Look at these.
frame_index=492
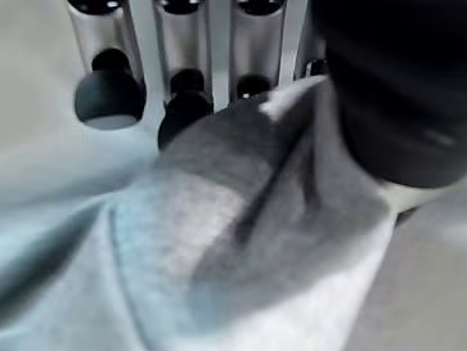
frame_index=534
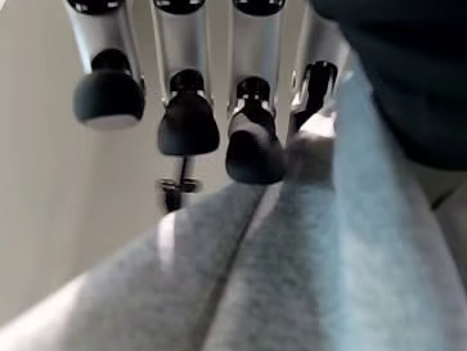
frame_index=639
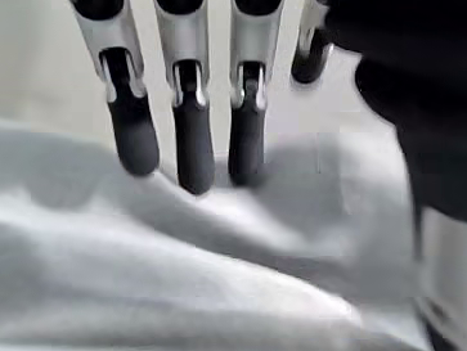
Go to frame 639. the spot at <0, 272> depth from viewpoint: 12.1 centimetres
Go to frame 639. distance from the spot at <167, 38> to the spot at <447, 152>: 10.8 centimetres
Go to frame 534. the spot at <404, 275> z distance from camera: 7.7 centimetres
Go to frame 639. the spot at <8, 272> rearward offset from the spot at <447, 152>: 5.6 centimetres
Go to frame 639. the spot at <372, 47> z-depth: 6.3 centimetres
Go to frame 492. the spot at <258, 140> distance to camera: 8.3 centimetres
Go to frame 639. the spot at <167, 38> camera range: 14.4 centimetres
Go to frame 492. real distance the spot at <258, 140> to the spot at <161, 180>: 2.2 centimetres
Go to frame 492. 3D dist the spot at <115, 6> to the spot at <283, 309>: 10.2 centimetres
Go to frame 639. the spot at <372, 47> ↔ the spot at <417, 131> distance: 1.6 centimetres
